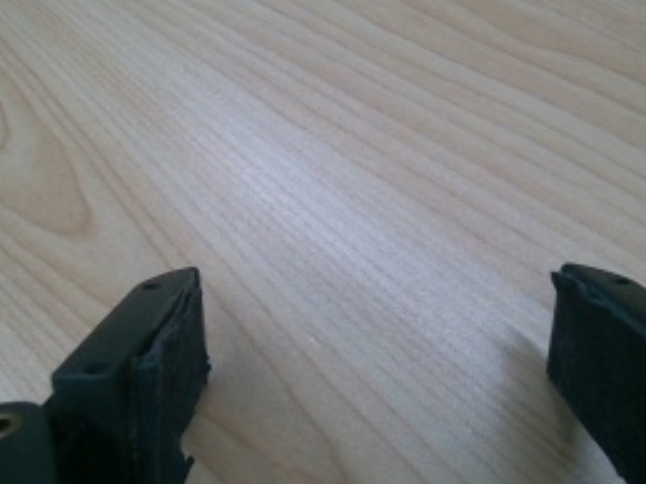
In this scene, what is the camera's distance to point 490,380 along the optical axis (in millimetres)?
103

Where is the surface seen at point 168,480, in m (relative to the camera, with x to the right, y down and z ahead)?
(-0.021, 0.032, 0.071)

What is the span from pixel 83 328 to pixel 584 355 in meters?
0.093

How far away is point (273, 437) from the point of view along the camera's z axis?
3.86 inches

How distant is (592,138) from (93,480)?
0.433 ft

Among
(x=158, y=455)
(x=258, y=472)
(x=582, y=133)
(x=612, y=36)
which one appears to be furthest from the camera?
(x=612, y=36)

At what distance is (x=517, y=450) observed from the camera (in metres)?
0.096

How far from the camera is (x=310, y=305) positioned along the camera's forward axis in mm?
113

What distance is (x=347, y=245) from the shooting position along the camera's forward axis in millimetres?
120

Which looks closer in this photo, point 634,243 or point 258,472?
point 258,472

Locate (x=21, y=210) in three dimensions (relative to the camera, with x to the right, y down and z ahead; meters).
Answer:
(-0.070, -0.007, 0.127)

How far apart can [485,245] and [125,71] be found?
10.7 cm

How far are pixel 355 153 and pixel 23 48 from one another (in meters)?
0.102

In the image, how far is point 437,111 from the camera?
142 mm

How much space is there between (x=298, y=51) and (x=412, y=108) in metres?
0.038

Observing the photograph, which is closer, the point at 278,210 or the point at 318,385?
the point at 318,385

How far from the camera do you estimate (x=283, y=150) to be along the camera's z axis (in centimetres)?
13.6

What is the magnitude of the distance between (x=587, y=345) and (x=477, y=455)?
0.031m

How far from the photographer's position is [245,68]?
5.99 inches

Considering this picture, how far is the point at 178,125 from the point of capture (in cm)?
14.1

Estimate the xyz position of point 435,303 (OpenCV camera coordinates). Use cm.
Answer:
(2.4, 1.3, 11.2)

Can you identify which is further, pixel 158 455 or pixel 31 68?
pixel 31 68

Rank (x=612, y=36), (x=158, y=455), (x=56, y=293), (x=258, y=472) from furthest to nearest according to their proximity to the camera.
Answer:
(x=612, y=36) → (x=56, y=293) → (x=258, y=472) → (x=158, y=455)
